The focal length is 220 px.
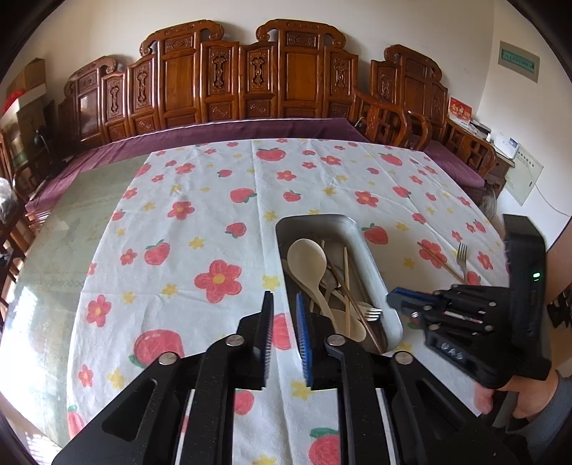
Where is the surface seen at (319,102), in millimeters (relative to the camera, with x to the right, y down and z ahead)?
(198, -829, 1089)

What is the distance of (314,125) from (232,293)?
1047 millimetres

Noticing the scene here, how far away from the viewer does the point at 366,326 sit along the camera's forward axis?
24.3cm

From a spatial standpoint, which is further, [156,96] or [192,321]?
[156,96]

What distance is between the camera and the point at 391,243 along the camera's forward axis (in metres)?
0.367

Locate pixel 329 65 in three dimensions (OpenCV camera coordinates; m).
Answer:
(0.255, -1.037, 0.951)

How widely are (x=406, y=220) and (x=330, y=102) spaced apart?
1041 millimetres

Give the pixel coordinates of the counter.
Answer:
[68,229]

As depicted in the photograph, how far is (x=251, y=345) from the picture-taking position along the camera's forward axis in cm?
8.0

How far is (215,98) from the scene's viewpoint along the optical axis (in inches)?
39.24

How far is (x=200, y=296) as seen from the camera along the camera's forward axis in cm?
28.0

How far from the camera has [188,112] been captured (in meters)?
1.012

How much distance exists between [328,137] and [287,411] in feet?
3.393

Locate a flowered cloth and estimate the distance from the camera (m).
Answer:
[215,200], 0.412 m

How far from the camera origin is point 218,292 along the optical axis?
287mm

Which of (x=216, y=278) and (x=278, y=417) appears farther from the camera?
(x=216, y=278)

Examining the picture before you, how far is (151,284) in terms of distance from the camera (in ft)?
0.926

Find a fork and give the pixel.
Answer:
[372,314]

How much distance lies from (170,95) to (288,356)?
4.518 ft

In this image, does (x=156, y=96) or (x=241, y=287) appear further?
(x=156, y=96)

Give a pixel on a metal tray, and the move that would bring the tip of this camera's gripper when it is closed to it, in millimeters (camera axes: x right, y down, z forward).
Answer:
(315, 216), offset (44, -74, 190)
